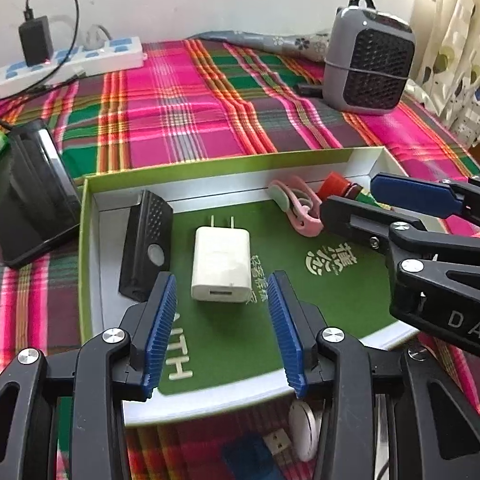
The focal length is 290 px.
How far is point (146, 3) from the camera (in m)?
0.387
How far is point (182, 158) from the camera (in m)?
0.237
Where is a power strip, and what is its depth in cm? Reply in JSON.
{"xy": [67, 70], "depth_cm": 31.9}
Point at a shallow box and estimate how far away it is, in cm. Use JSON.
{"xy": [221, 166], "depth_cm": 19.3}
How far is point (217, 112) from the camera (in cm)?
28.1
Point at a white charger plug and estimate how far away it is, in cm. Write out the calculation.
Location: (221, 261)
Edge pixels: (221, 302), (224, 227)
Size in pixels = √((224 − 221)² + (302 − 227)²) = 75 px
Real size ≈ 4.3 cm
Distance from the camera = focal length × real size / size in pixels = 290 × 4.3 / 75 = 16.6 cm
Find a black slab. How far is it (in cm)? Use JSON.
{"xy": [31, 194], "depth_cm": 19.1}
